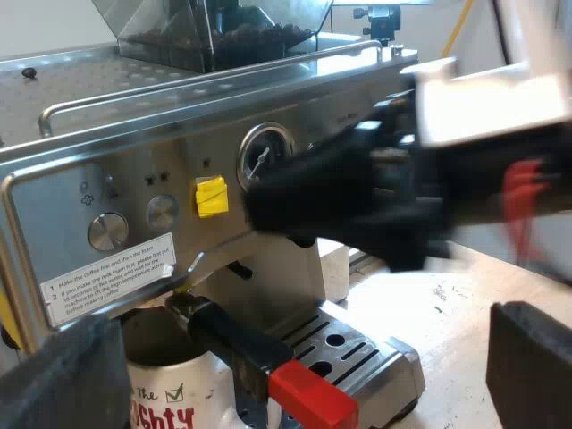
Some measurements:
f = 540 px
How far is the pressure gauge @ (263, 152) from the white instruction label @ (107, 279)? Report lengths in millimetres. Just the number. 115
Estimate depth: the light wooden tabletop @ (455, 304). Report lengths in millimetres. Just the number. 667
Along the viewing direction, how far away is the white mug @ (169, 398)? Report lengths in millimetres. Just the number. 370
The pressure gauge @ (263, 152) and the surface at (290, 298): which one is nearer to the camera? pressure gauge @ (263, 152)
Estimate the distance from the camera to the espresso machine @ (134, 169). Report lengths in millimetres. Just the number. 266
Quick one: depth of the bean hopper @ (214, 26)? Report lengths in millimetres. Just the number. 353
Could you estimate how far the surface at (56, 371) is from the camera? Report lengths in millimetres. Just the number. 92
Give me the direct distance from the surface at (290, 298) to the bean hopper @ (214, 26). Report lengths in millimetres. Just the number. 283
